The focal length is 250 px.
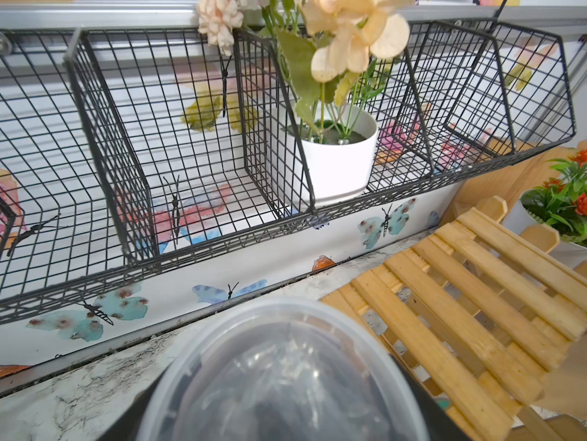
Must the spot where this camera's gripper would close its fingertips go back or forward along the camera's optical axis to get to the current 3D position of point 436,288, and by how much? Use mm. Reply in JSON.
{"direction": "forward", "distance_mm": 82}

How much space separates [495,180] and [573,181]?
198 millimetres

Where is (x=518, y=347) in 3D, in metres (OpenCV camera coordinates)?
(0.138, 0.073, 0.156)

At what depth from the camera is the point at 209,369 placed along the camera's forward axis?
2.43 inches

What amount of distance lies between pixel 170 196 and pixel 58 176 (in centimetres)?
10.6

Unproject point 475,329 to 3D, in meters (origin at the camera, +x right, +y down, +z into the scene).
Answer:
(0.113, 0.063, 0.158)

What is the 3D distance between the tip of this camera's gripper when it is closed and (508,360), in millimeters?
141

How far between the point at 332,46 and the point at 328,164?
7.9 cm

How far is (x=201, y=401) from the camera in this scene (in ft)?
0.19

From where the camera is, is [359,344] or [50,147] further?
[50,147]

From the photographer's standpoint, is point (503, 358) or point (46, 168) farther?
point (46, 168)

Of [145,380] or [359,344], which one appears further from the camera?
[145,380]

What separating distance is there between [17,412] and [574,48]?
107.9cm

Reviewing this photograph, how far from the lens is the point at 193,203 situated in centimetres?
31.9

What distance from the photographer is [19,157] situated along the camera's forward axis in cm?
19.4

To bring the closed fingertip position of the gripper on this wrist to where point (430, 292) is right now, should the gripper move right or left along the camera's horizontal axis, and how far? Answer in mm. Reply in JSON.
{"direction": "right", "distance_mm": 98}

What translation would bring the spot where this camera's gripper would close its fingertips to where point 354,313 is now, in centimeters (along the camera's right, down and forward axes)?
(4.2, 0.3, 6.4)

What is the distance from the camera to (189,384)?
0.195ft

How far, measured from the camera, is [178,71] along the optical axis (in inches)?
8.89

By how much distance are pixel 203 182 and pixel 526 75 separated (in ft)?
2.03

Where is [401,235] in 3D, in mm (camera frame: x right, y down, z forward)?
(254, 33, 600)

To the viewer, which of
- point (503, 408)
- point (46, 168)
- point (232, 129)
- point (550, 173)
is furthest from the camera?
point (550, 173)

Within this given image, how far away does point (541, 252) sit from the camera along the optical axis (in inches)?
8.07

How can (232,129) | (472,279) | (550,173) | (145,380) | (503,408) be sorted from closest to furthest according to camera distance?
(503,408) → (472,279) → (232,129) → (145,380) → (550,173)

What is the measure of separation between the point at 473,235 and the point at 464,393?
0.424 ft

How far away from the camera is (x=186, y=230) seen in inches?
13.39

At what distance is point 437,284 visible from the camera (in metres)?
0.18
